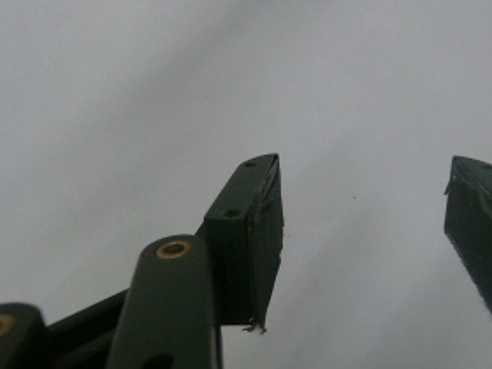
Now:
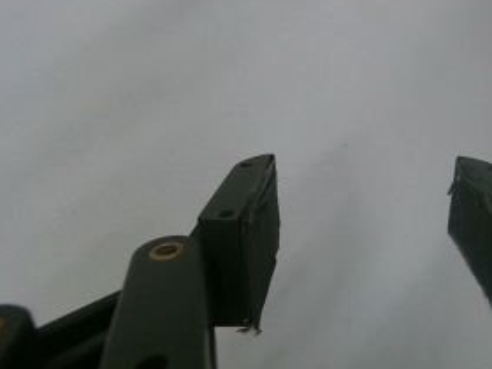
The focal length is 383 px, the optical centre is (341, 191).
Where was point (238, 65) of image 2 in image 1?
[248, 120]
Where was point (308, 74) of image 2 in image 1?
[317, 126]
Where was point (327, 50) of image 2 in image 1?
[336, 99]
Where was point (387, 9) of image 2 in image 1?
[395, 54]
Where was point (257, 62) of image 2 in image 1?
[267, 115]
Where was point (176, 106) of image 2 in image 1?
[190, 164]
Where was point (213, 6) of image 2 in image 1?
[224, 60]
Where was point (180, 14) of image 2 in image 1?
[192, 70]
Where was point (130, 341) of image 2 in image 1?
on the gripper
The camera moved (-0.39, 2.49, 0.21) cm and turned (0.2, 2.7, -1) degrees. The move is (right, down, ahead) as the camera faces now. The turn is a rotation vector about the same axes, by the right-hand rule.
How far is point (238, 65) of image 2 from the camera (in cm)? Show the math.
Same point in image 1: (248, 120)
Lens distortion: small
Corrected for the turn = (248, 120) rotated by (-0.2, -2.7, 1) degrees = (230, 119)
Parallax in y = 119 - 65 = 54 px
Pixels from centre = 119 - 191 = -72 px
Depth = (focal length · move down - pixels from centre · move ahead) / parallax = (383 · 2.49 - (-72) · 0.21) / 54 = (953.67 - (-15.12)) / 54 = 968.79 / 54 = 17.9 cm
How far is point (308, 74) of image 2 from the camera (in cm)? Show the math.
Same point in image 1: (317, 126)
Lens distortion: small
Corrected for the turn = (317, 126) rotated by (-0.2, -2.7, 1) degrees = (300, 127)
Parallax in y = 127 - 74 = 53 px
Pixels from centre = 127 - 191 = -64 px
Depth = (focal length · move down - pixels from centre · move ahead) / parallax = (383 · 2.49 - (-64) · 0.21) / 53 = (953.67 - (-13.44)) / 53 = 967.11 / 53 = 18.2 cm
